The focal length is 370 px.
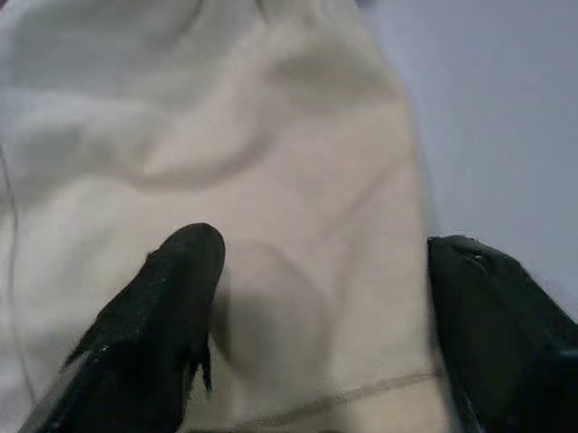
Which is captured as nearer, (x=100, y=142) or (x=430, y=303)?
(x=430, y=303)

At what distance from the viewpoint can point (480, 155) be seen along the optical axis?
11.1 centimetres

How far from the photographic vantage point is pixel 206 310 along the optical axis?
0.261 ft

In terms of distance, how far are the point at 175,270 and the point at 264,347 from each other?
3.4 cm

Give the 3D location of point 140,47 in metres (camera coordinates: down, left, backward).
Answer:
(-0.065, 0.059, -0.140)

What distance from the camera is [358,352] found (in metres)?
0.085

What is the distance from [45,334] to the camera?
10.4cm

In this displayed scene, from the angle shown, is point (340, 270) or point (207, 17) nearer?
point (340, 270)

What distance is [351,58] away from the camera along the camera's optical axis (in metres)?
0.119

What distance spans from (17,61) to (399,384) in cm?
16.4

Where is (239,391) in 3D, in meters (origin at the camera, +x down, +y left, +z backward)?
(0.042, 0.013, -0.088)

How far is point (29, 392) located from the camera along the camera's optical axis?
97mm

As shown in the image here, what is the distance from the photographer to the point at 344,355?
86 millimetres

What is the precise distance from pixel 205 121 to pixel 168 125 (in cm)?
1.4

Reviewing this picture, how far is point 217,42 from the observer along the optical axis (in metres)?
0.138

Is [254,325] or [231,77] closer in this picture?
[254,325]

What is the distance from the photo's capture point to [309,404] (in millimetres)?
83

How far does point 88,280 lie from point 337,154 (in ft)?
0.279

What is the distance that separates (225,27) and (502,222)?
0.116 m

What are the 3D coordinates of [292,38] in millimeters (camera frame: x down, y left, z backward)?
(-61, 0, -124)
